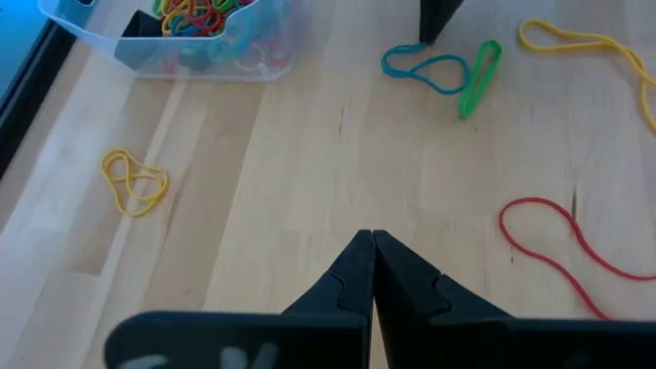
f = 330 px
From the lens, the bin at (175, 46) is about 26.6 centimetres away.
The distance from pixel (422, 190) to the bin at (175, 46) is 22.5 centimetres.
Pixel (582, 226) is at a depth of 20.9 centimetres.
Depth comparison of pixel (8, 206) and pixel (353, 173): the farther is pixel (8, 206).
